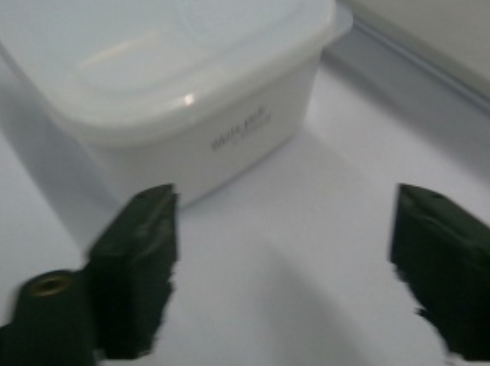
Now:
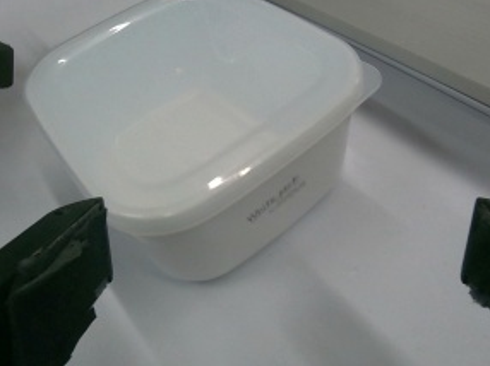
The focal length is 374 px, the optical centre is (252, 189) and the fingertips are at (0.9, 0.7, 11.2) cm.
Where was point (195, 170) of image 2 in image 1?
[157, 83]
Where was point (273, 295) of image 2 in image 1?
[231, 238]
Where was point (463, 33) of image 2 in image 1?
[426, 0]
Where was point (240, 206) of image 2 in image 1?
[205, 127]
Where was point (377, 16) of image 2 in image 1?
out of view
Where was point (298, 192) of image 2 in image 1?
[263, 127]
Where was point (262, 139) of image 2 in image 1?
[229, 62]
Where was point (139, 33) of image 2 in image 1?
out of view
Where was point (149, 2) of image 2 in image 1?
out of view
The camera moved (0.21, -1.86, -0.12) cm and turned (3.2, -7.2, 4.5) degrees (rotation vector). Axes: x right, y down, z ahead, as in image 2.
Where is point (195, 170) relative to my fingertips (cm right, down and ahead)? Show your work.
In image 1: (157, 83)
Lens distortion: small
Without the rotation = (157, 83) rotated by (-3.2, 7.2, -4.5) degrees = (200, 113)
Disparity in y = 113 - 170 = -57 px
Pixels from centre = 113 - 189 = -76 px
Depth = (focal length * move down - pixels from centre * move ahead) / disparity = (374 * (-1.86) - (-76) * (-0.12)) / (-57) = (-695.64 - 9.12) / (-57) = -704.76 / (-57) = 12.4 cm
Right of the camera = (x - centre x) * depth / focal length = (195 - 252) * 12.4 / 374 = -1.9 cm
Down from the camera = (y - centre y) * depth / focal length = (170 - 189) * 12.4 / 374 = -0.6 cm
Offset = (right, down, depth) - fingertips = (-1.9, -0.6, 12.4) - (0.9, 0.7, 11.2) = (-2.8, -1.3, 1.2) cm
Between the fingers? no
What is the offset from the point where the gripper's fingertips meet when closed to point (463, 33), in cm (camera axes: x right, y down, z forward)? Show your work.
In image 1: (426, 0)
Lens distortion: small
Without the rotation = (426, 0) rotated by (-3.2, 7.2, -4.5) degrees = (465, -1)
Disparity in y = -1 - 33 = -34 px
Pixels from centre = -1 - 189 = -190 px
Depth = (focal length * move down - pixels from centre * move ahead) / disparity = (374 * (-1.86) - (-190) * (-0.12)) / (-34) = (-695.64 - 22.8) / (-34) = -718.44 / (-34) = 21.1 cm
Right of the camera = (x - centre x) * depth / focal length = (463 - 252) * 21.1 / 374 = 11.9 cm
Down from the camera = (y - centre y) * depth / focal length = (33 - 189) * 21.1 / 374 = -8.8 cm
Offset = (right, down, depth) - fingertips = (11.9, -8.8, 21.1) - (0.9, 0.7, 11.2) = (11.0, -9.5, 9.9) cm
Between the fingers? no
